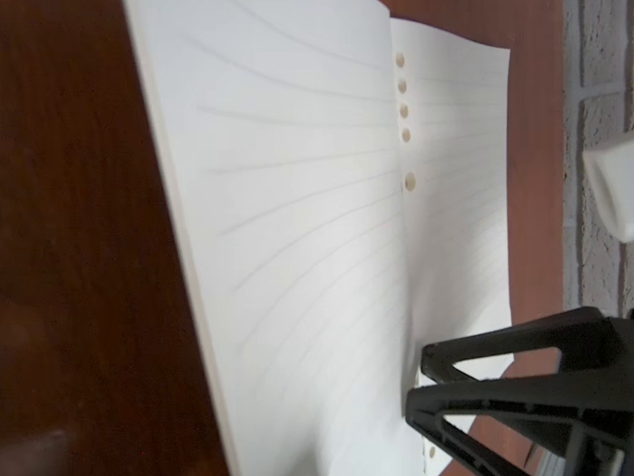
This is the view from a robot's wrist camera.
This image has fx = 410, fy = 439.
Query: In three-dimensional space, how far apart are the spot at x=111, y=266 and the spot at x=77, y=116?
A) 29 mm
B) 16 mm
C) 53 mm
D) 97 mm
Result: A
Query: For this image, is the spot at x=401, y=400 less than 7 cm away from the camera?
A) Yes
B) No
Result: B
